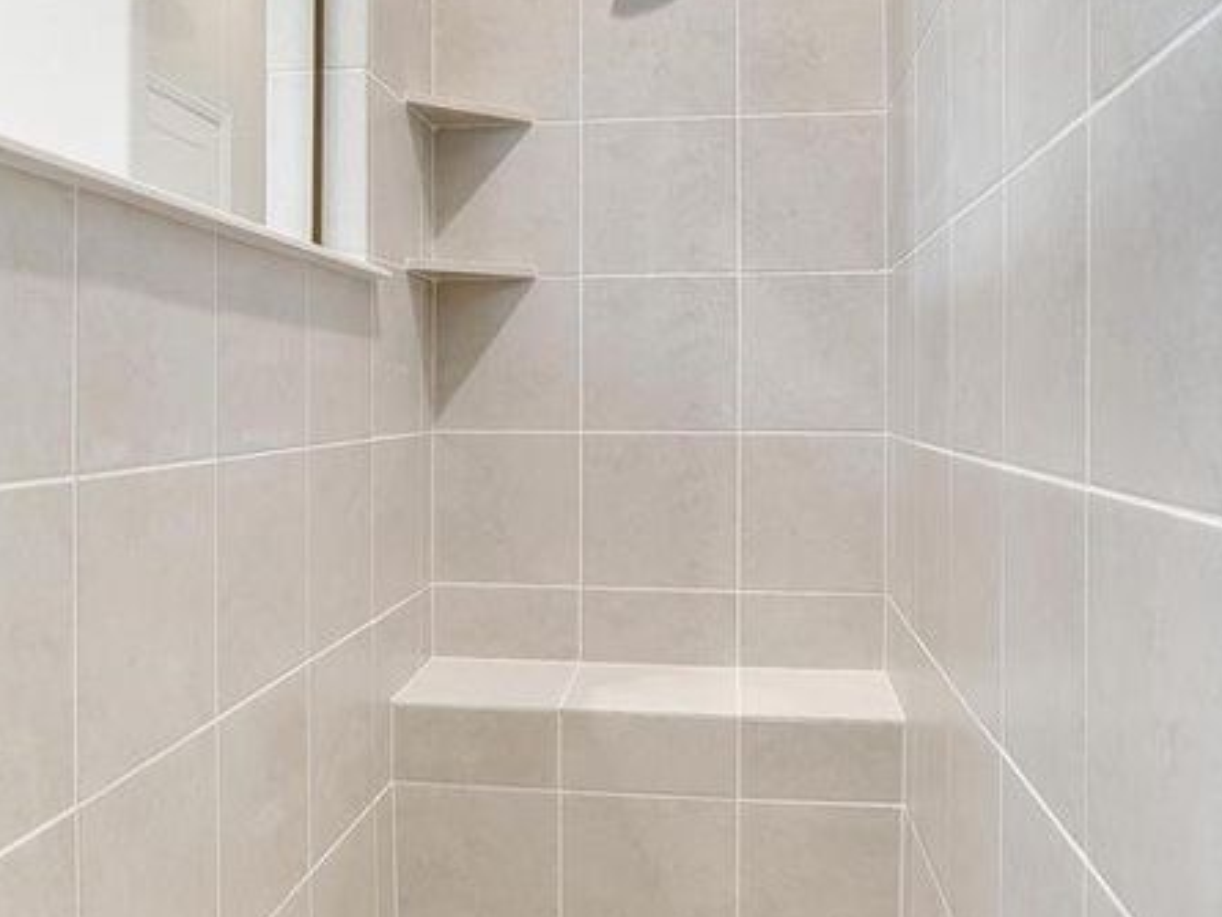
Determine whether the surface at (333, 166) is positioned farther from the camera than the surface at (753, 586).
No.
I want to know how far the tile bench seat seen at (652, 811) is from the surface at (778, 421). Use a full sentence.
The Euclidean distance from the tile bench seat seen at (652, 811) to the surface at (778, 421) measures 0.77 metres.
what's the real distance the surface at (333, 166) to the surface at (753, 586)
Use a full sentence.
The real-world distance between the surface at (333, 166) and the surface at (753, 586) is approximately 1.14 metres.
How far from the camera would you say the tile bench seat seen at (652, 811) is? Use a full sentence.
Judging by eye, the tile bench seat seen at (652, 811) is 2.41 metres from the camera.
distance camera the surface at (778, 421)
Use a full sentence.
In this image, the depth of the surface at (778, 421) is roughly 2.70 metres.
Give me the depth of the surface at (682, 253). Use a full sentence.
The camera sees the surface at (682, 253) at a depth of 2.73 metres.
